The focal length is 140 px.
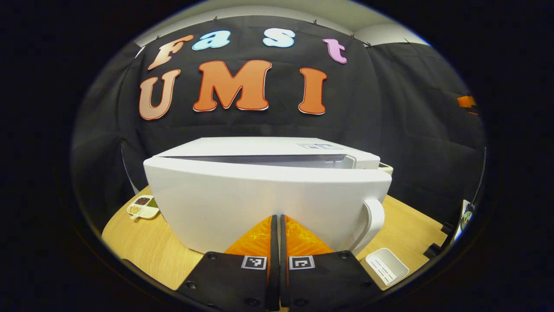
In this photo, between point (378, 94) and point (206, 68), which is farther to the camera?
point (378, 94)

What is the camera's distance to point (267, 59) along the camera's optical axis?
535mm

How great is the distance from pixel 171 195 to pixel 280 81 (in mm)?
679

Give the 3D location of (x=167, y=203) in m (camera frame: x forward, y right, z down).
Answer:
(0.142, -0.156, 0.071)

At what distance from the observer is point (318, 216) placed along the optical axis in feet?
0.458

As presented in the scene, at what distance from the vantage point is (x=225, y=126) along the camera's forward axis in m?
0.602

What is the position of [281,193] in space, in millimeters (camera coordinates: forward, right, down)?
(130, 4, 38)

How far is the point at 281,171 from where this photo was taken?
0.134 metres

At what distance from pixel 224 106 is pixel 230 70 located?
0.718 ft

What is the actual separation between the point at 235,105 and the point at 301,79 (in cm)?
36.9

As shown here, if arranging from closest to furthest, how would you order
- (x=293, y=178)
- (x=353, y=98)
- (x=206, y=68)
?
(x=293, y=178) → (x=206, y=68) → (x=353, y=98)

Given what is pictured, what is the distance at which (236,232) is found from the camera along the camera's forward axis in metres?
0.155

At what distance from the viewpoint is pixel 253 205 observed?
0.136 m

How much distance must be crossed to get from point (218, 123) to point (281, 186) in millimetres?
584

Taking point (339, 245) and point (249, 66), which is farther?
point (249, 66)

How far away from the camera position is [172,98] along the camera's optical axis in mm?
497

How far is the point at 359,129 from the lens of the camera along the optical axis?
75.0 cm

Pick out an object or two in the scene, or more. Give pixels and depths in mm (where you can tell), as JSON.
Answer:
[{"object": "white microwave oven", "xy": [268, 190], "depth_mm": 129}, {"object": "ribbed white tray", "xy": [387, 266]}, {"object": "wooden table", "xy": [143, 242]}]
